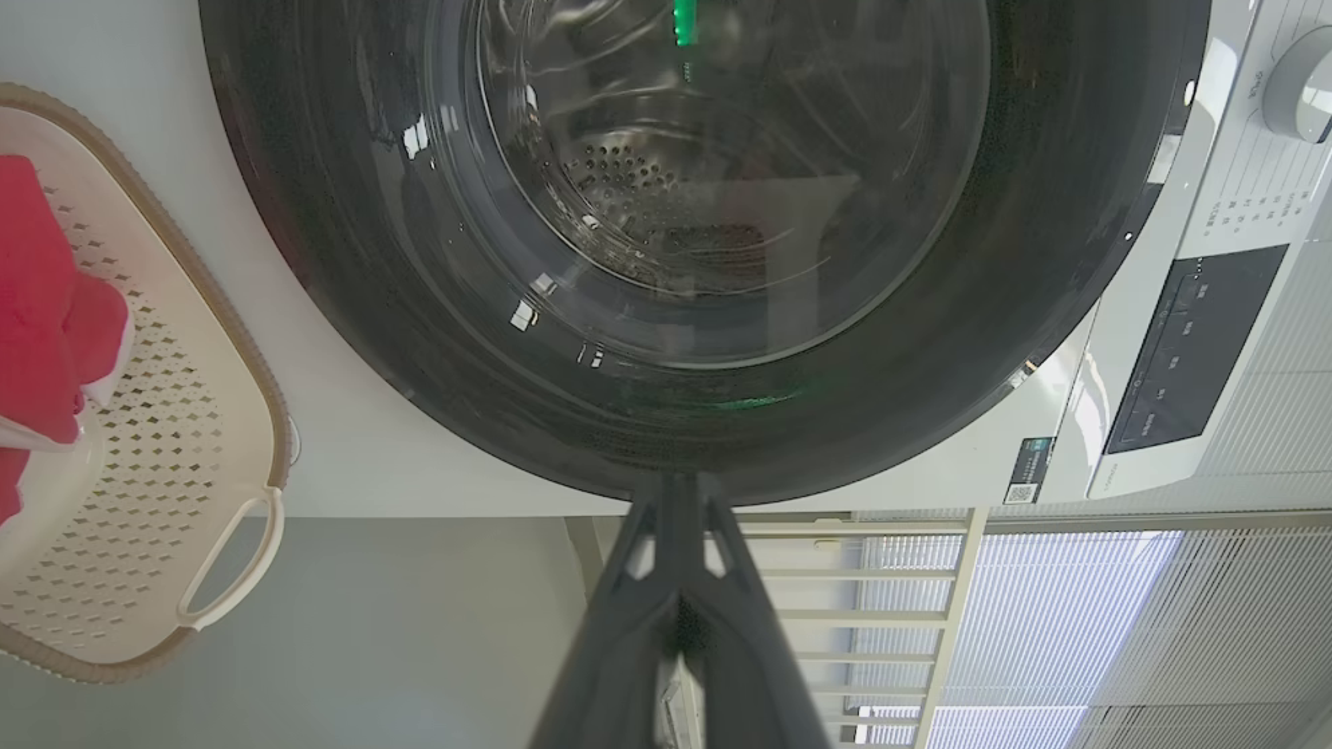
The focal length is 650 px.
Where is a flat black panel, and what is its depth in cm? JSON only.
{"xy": [1195, 345], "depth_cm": 44.3}
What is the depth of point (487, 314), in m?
0.449
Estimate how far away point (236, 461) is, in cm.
50.1
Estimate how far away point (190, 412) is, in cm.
47.7
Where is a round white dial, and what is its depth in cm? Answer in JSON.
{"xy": [1320, 82], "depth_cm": 32.9}
